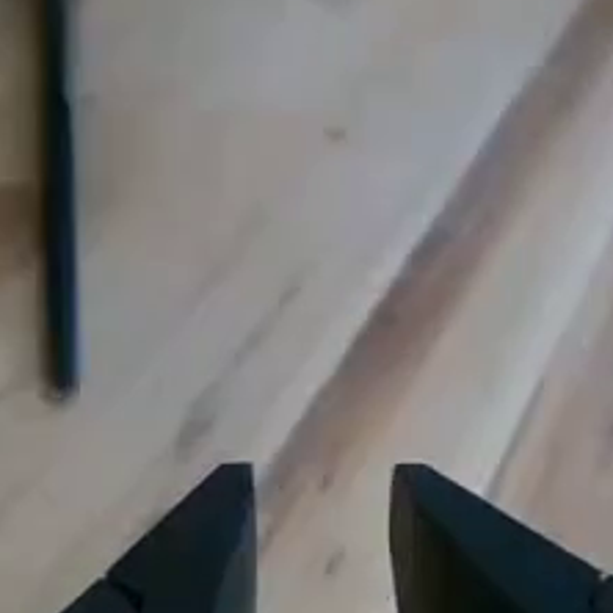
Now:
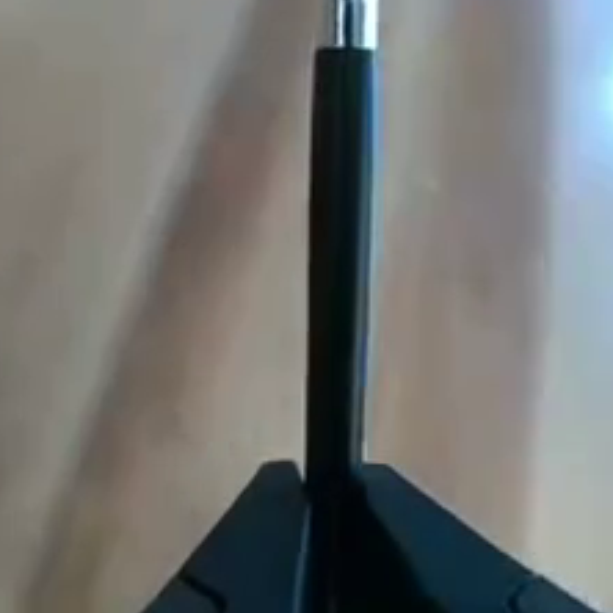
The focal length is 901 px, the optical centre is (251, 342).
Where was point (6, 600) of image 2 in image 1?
hidden
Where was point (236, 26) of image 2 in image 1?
[450, 187]
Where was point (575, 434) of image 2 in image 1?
out of view
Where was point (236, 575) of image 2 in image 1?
on the gripper
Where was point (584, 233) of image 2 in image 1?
out of view
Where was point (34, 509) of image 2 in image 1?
hidden
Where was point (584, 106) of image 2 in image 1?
out of view
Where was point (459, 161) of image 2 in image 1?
out of view
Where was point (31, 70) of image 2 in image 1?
[287, 202]
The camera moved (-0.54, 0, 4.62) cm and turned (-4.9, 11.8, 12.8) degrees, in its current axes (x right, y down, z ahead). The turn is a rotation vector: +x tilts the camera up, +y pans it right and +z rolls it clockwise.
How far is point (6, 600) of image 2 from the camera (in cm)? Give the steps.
In image 1: hidden, so can't triangulate
Estimated depth ≈ 11.2 cm
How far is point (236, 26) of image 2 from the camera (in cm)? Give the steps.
In image 1: (450, 187)
Lens distortion: small
Without the rotation = (450, 187) rotated by (4.9, -11.8, -12.8) degrees = (217, 91)
Parallax in y = 91 - 26 = 65 px
Pixels from centre = 91 - 342 = -251 px
Depth = (focal length * move down - pixels from centre * move ahead) / parallax = (901 * 0 - (-251) * 4.62) / 65 = (0 - (-1159.62)) / 65 = 1159.62 / 65 = 17.8 cm
